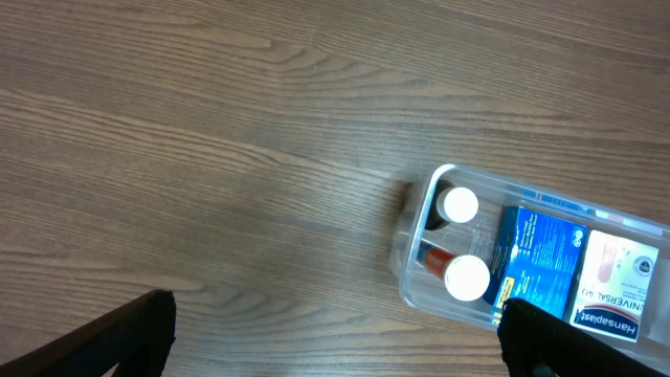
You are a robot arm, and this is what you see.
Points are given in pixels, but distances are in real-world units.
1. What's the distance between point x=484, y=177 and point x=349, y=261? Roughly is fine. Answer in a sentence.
I get 17 centimeters.
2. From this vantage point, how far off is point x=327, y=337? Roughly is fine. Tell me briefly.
Close to 38 centimeters.
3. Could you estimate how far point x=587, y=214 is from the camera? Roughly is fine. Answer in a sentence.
I'd say 32 centimeters.
